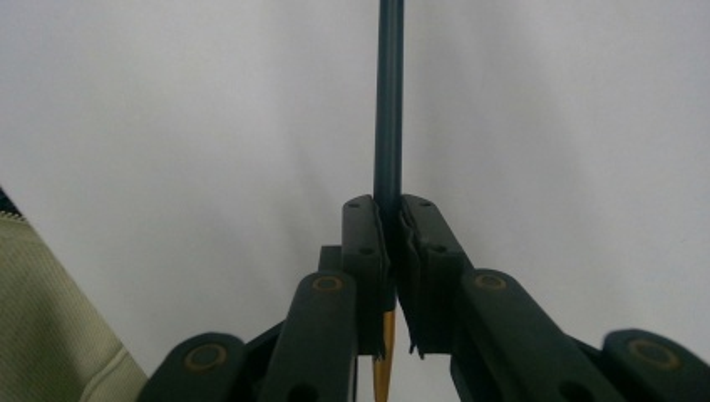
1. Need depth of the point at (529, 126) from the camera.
0.148 m
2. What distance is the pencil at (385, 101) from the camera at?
0.084 m
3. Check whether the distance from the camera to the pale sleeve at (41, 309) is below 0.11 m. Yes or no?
no
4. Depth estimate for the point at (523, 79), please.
0.144 m
